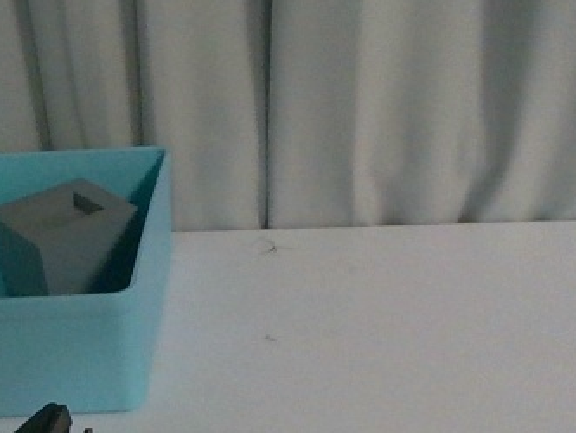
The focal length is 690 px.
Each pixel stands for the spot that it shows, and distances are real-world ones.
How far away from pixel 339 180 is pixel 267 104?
0.352 feet

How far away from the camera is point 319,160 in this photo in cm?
67.3

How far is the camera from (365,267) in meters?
0.659

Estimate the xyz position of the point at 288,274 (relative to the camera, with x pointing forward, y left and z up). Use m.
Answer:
(0.649, 0.001, -0.055)

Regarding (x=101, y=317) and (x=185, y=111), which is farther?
(x=185, y=111)

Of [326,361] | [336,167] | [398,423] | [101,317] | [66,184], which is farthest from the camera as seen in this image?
[336,167]

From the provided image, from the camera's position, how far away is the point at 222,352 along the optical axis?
545mm

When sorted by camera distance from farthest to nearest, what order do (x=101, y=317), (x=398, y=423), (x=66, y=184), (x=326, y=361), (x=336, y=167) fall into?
1. (x=336, y=167)
2. (x=66, y=184)
3. (x=326, y=361)
4. (x=398, y=423)
5. (x=101, y=317)

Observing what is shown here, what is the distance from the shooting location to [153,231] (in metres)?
0.525

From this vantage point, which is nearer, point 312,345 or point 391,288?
point 312,345

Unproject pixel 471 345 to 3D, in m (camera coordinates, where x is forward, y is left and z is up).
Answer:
(0.554, -0.147, -0.104)

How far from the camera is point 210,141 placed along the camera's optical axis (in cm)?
66.2

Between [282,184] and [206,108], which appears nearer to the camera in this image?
[206,108]

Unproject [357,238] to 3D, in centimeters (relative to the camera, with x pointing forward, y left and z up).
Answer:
(71.2, -7.0, -2.3)

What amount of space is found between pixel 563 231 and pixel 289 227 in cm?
28.4

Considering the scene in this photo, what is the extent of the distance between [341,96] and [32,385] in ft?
1.182

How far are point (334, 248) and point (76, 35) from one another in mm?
310

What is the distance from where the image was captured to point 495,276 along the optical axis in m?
0.647

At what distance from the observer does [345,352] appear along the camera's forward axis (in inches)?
21.49

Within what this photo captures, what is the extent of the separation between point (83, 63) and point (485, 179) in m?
0.408

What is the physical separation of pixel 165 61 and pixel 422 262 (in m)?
0.304

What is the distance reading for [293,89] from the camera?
62.6 cm

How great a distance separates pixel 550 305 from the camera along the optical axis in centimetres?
60.3
